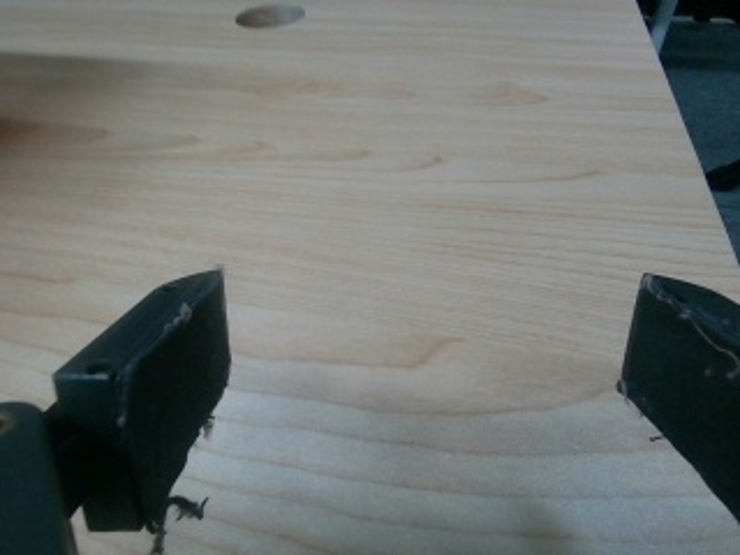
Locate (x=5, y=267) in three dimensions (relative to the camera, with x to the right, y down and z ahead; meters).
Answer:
(-0.135, -0.004, 0.186)

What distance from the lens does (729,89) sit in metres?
1.316

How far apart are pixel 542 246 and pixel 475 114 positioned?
97 mm

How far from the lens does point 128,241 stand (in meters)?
0.193

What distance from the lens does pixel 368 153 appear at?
0.227m

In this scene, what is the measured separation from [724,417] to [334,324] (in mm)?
108

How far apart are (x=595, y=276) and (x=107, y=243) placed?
0.178m

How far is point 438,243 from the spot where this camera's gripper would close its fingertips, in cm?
7.5

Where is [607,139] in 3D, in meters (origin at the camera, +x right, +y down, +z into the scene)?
(0.108, -0.063, 0.227)

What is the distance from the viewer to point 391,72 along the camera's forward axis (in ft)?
0.934

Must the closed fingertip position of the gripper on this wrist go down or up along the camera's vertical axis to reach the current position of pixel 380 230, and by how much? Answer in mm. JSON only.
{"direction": "up", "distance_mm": 24}

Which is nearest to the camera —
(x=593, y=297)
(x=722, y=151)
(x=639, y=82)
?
(x=593, y=297)

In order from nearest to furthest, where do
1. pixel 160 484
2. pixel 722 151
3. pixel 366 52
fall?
pixel 160 484
pixel 366 52
pixel 722 151

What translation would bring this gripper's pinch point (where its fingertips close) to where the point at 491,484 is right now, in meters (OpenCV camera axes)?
(0.019, 0.044, 0.010)

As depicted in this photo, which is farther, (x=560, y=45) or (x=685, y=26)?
(x=685, y=26)

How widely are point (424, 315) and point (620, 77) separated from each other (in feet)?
0.656

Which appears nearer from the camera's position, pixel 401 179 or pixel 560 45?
pixel 401 179

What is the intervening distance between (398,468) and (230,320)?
0.072 m

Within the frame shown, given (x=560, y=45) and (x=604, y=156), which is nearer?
(x=604, y=156)

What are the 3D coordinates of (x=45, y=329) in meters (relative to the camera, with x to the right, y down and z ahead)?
(-0.106, 0.017, 0.164)

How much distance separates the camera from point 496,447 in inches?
5.07

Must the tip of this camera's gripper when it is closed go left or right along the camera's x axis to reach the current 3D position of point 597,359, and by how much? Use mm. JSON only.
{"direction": "right", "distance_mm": 56}

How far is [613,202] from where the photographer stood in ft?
0.641

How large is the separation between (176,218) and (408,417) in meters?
0.125

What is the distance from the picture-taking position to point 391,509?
119 mm

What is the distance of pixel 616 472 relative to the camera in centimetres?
12.2

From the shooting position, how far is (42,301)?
0.173m
